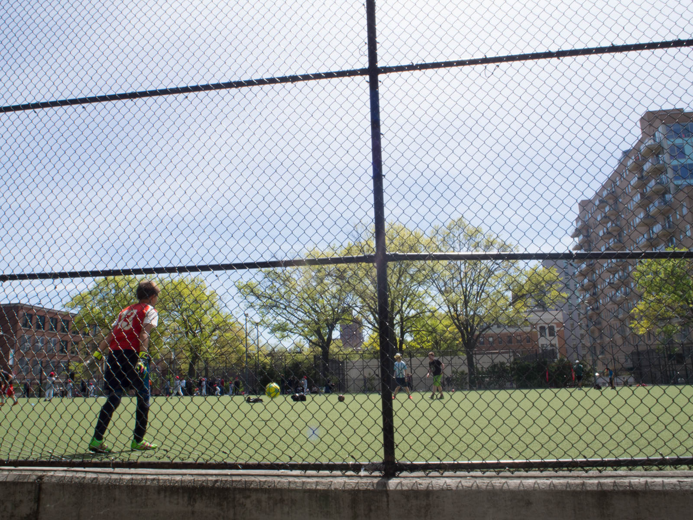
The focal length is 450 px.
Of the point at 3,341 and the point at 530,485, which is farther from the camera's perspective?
the point at 3,341

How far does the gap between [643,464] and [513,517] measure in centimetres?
80

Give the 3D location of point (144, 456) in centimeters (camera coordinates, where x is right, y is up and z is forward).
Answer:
(-137, -133, 306)

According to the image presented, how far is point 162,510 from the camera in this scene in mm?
2441

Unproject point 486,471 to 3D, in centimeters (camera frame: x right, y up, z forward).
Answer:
(75, -114, 243)

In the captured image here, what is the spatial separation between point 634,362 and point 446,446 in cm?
2279

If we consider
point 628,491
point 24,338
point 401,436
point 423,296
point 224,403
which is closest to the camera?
point 628,491

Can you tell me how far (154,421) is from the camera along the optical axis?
840cm

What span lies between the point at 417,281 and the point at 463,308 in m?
2.47

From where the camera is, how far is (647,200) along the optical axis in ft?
128

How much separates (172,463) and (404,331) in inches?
981

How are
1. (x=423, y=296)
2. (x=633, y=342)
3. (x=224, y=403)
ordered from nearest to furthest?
(x=224, y=403)
(x=423, y=296)
(x=633, y=342)

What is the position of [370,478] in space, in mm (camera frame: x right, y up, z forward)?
(130, -1160, 2406)

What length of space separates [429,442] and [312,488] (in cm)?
248

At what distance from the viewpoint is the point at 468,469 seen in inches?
95.0

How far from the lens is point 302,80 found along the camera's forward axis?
318 cm

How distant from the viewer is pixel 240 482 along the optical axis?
7.88 feet

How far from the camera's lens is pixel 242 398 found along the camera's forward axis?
59.6 feet

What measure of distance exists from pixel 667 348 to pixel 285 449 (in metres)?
26.3

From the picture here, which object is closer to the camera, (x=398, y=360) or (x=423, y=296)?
(x=398, y=360)

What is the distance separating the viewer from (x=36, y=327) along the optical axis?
4.86 metres

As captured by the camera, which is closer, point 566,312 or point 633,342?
point 566,312

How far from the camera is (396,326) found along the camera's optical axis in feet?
80.5
